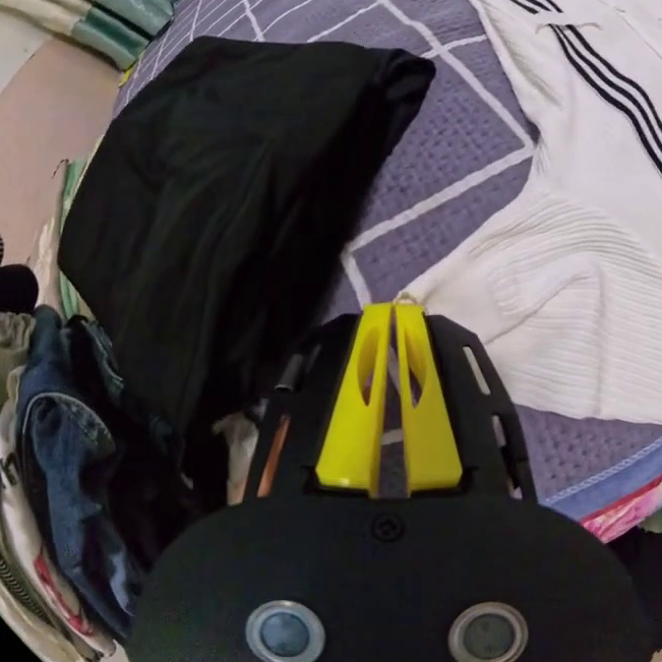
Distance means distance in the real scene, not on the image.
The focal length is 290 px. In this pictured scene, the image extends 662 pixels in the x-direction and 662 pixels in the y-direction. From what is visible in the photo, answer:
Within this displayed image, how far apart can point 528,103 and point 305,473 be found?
10.37 inches

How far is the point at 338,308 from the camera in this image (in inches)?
8.51

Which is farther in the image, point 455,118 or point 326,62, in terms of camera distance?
point 455,118

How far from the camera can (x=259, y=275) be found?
0.451ft

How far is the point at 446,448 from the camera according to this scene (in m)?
0.07

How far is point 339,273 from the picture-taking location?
0.708ft

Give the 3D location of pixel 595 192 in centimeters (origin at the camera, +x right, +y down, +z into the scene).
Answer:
(16.6, -8.8, 11.7)

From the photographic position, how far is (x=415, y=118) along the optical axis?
7.21 inches

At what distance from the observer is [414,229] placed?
18.6 centimetres

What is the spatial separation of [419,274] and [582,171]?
5.43 inches

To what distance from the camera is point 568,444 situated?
0.13m

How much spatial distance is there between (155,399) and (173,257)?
2.72 inches

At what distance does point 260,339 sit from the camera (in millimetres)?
151

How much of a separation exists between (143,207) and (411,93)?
214mm

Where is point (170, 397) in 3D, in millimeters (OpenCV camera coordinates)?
(-80, 33, 132)

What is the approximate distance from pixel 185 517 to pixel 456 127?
1.109 ft

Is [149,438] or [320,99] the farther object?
[149,438]

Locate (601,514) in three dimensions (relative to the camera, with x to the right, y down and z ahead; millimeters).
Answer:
(181, 140, 119)

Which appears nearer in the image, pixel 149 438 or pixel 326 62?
pixel 326 62

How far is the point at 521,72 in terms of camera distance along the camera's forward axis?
135 mm

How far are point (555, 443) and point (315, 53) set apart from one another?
0.30m
